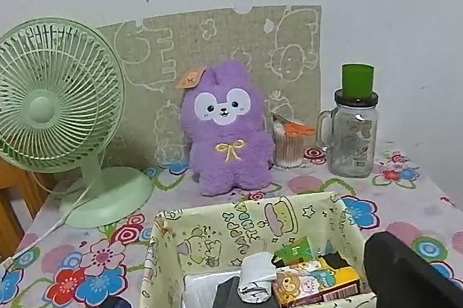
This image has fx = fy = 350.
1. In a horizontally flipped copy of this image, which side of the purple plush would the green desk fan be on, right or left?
right
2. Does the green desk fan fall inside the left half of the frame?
yes
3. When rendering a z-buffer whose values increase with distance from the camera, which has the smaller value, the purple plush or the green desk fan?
the green desk fan
